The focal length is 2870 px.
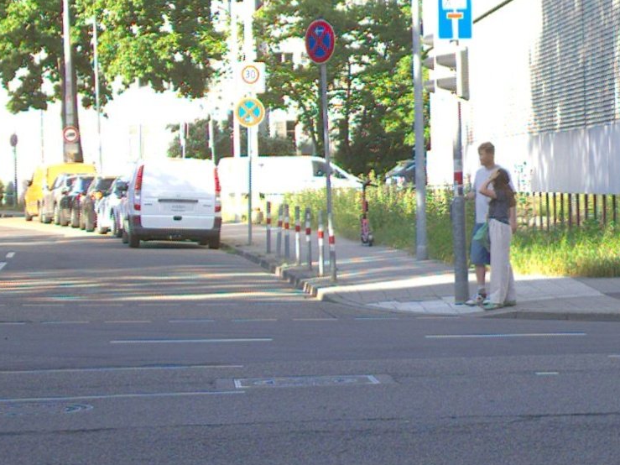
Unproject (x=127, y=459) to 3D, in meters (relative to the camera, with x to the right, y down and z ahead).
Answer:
(-0.94, 1.17, 15.03)

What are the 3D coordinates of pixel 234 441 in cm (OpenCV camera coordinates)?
(-42, 114, 1597)

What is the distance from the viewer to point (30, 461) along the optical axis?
1522 cm

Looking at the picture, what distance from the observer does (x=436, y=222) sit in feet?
170

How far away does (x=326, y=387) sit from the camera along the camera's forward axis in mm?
19660

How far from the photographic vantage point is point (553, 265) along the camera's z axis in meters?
37.4

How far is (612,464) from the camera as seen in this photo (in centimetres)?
1430

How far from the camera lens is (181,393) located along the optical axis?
19.3 meters

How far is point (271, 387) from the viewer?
19916 millimetres

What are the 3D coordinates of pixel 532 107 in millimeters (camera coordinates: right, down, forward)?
(5137, -2875, 66307)

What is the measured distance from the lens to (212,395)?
19.2m

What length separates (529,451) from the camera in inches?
594
